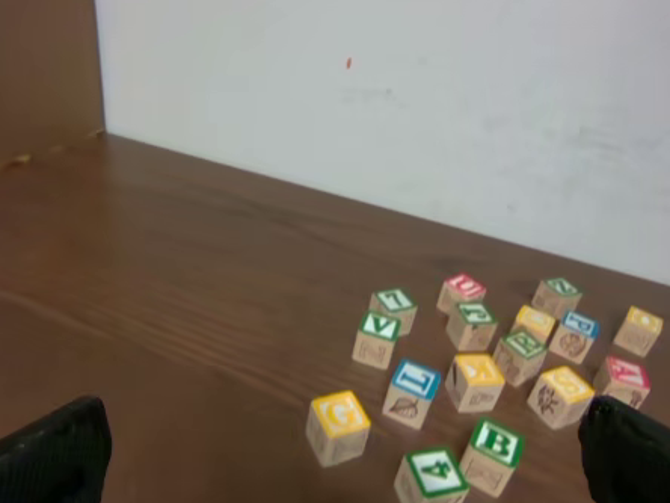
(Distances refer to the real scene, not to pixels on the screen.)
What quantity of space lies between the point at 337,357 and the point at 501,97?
1.139 feet

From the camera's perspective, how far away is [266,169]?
2.188 feet

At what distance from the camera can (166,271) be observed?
45.6 cm

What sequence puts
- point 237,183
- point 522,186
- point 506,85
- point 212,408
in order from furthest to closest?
1. point 237,183
2. point 522,186
3. point 506,85
4. point 212,408

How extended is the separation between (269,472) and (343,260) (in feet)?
0.837

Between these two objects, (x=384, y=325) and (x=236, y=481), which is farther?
(x=384, y=325)

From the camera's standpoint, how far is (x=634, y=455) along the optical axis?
7.8 centimetres

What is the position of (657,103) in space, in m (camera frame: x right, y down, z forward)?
(0.334, -0.153, 0.499)

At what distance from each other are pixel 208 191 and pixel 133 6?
0.256 m

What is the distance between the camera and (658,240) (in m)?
0.560

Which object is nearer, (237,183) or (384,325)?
(384,325)

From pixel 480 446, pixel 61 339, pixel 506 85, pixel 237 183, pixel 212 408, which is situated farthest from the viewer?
pixel 237 183

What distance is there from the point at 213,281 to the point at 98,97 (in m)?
0.400

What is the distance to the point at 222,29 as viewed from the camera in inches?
23.57

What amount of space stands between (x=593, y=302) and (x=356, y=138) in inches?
13.01

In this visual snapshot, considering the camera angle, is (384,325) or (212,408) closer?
(212,408)

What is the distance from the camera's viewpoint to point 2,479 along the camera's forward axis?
0.067m

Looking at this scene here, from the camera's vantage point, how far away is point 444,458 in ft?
0.954

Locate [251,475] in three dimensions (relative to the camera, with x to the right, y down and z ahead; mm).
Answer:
(-51, 135, 296)

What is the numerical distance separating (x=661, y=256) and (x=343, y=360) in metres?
0.423

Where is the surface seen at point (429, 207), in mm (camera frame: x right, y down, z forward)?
(120, -56, 624)

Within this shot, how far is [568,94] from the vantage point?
519mm

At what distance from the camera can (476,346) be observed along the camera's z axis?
1.380 ft
